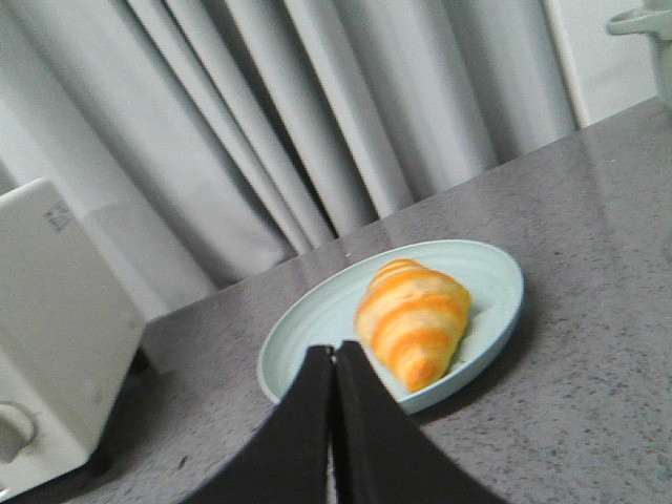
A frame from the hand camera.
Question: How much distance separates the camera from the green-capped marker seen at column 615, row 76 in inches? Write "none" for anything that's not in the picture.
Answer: none

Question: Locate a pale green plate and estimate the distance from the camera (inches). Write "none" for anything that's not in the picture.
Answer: column 306, row 329, 17.4 in

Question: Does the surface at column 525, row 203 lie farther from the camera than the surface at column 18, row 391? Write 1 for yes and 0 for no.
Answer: 1

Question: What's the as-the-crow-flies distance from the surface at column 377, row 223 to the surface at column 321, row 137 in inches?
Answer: 4.9 in

